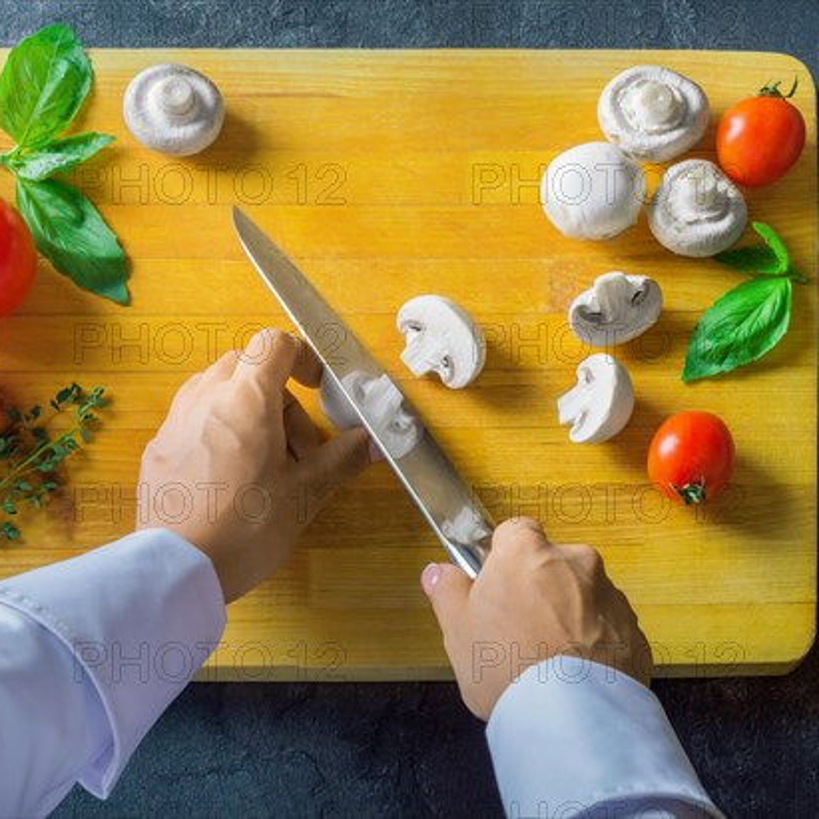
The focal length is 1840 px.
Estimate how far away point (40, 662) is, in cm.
64.9
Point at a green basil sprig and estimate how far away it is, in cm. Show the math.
Location: (52, 156)
Edge pixels: (28, 36), (86, 289)
Span in the image = √((86 - 28)² + (289 - 36)²) = 260 px
True span ≈ 11.0 cm
Depth = focal length · true span / span in the image = 1840 · 11.0 / 260 = 77.8 cm
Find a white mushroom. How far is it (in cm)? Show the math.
Location: (652, 112)
Edge pixels: (598, 106), (708, 120)
Span in the image = √((708 - 598)² + (120 - 106)²) = 111 px
True span ≈ 4.7 cm
Depth = focal length · true span / span in the image = 1840 · 4.7 / 111 = 77.9 cm
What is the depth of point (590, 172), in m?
0.77
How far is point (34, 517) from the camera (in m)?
0.78
